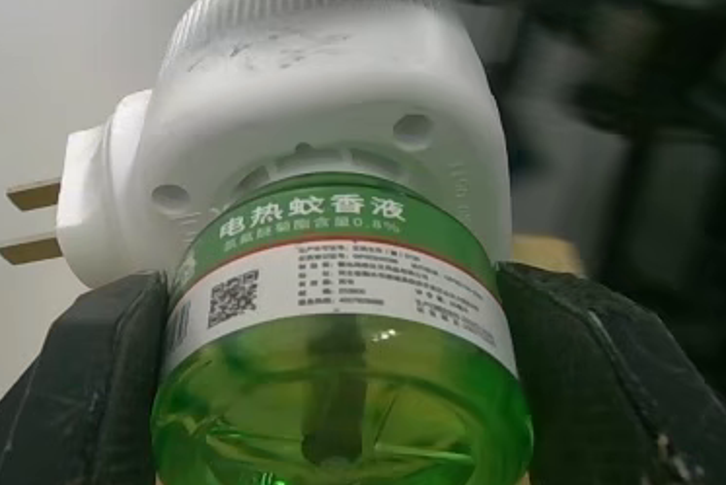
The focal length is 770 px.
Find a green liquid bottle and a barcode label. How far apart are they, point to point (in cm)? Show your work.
Green liquid bottle: pixel (339, 411), depth ≈ 7.7 cm
Barcode label: pixel (236, 297), depth ≈ 7.9 cm
Difference across the image ≈ 1.5 cm
Depth difference = 7.9 − 7.7 = 0.2 cm
Straight-line distance = √(difference across the image² + depth difference²) = √(1.5² + 0.2²) = 1.5 cm
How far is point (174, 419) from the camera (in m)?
0.079
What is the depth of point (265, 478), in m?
0.085
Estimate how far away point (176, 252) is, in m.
0.106
